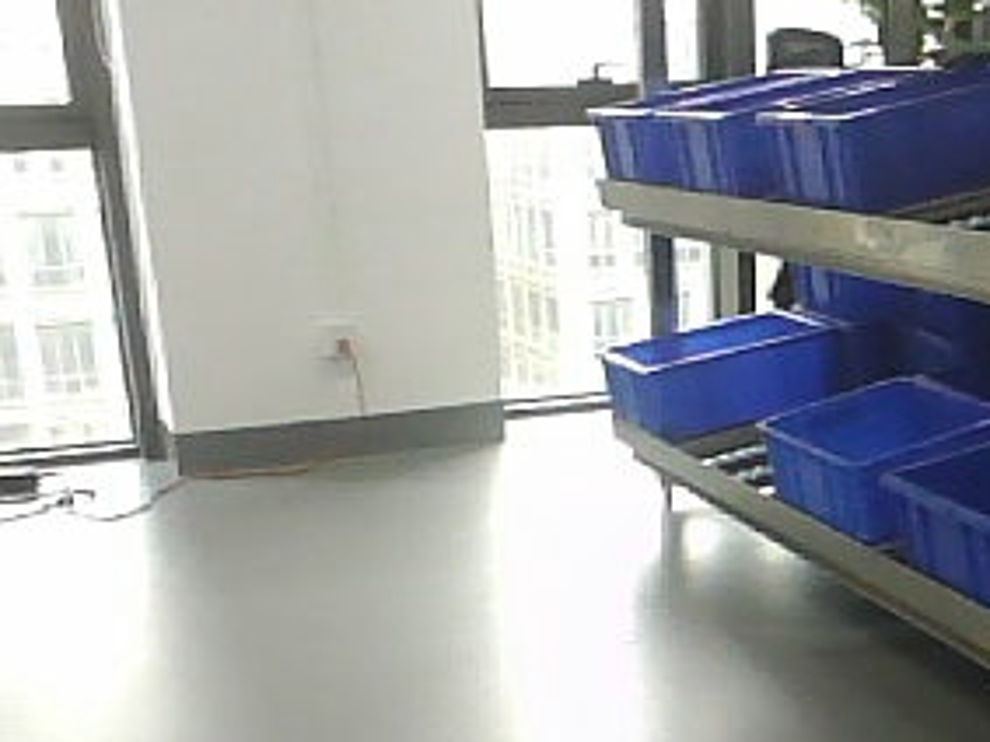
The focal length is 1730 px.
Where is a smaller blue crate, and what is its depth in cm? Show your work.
Position in the image: (736, 369)
Opposite edges: (615, 402), (849, 344)
Span in pixels = sqrt((849 - 615)^2 + (402 - 344)^2) = 241 px
True span ≈ 50.7 cm
Distance = focal length * true span / span in pixels = 1730 * 50.7 / 241 = 363.9 cm
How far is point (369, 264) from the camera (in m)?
4.353
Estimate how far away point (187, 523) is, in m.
3.861
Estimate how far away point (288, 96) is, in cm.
418.4
